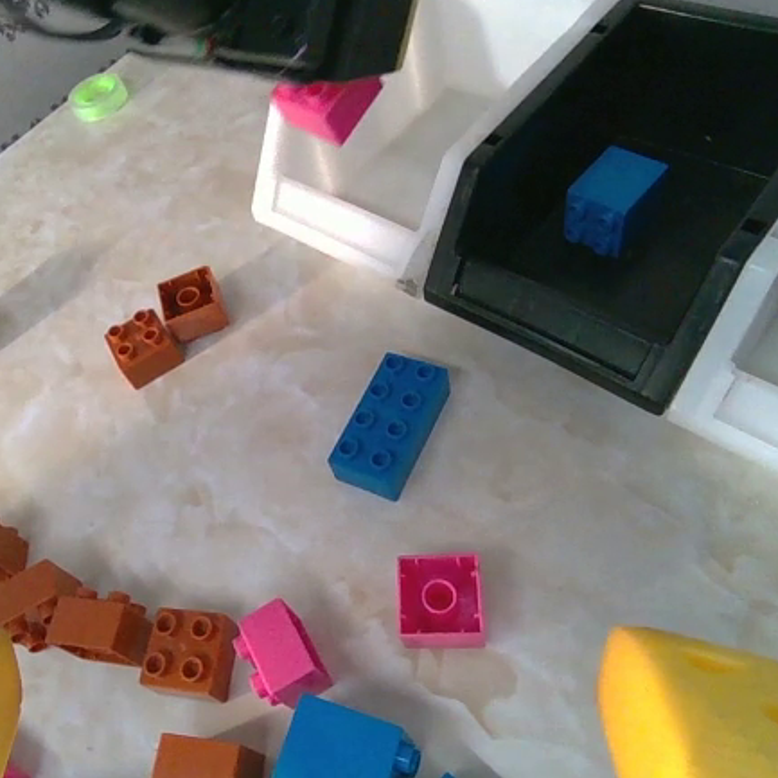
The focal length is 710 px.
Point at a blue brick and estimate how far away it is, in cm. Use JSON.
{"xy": [615, 198], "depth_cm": 33.6}
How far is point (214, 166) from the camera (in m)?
0.486
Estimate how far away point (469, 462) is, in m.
0.320
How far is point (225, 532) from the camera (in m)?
0.331
